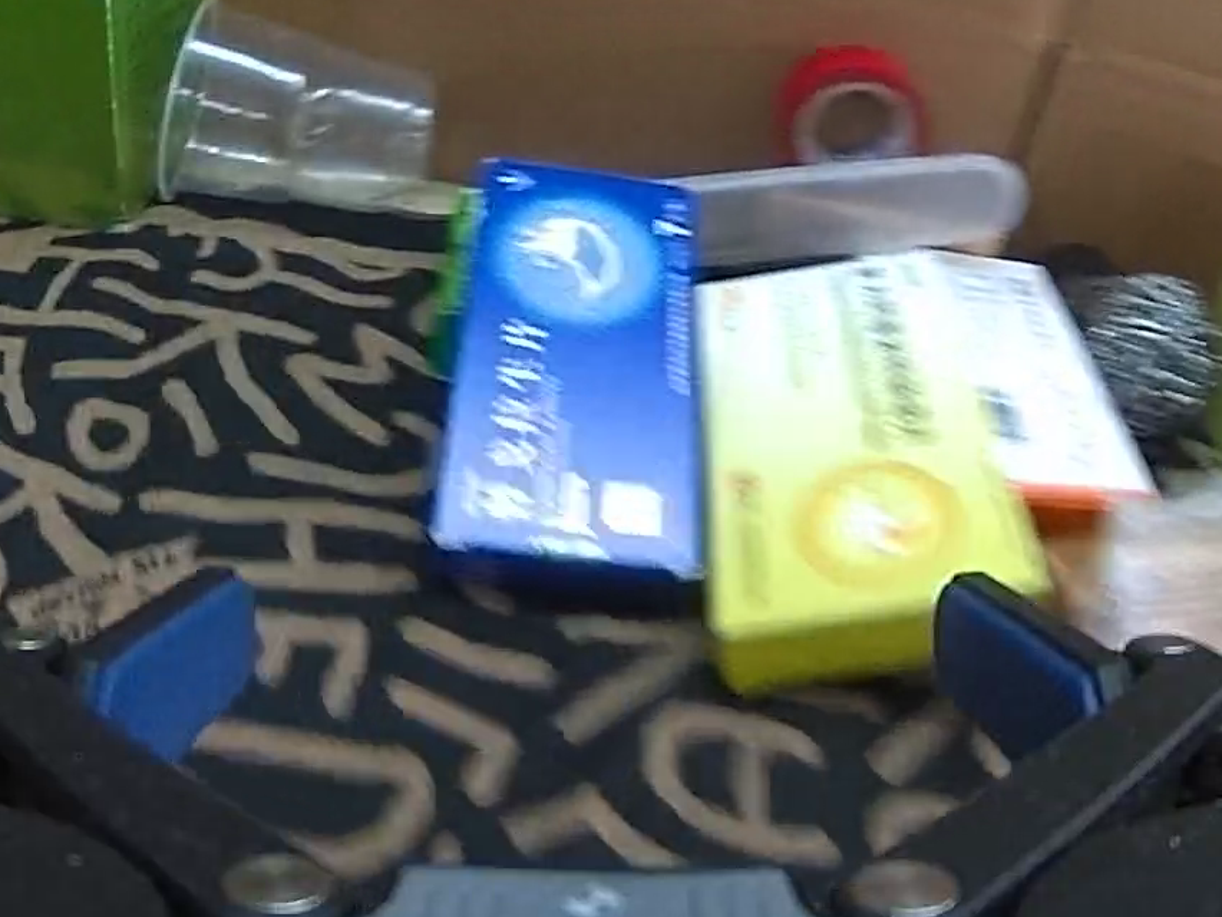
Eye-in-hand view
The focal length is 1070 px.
the yellow carton at (854, 480) camera depth: 22.4 cm
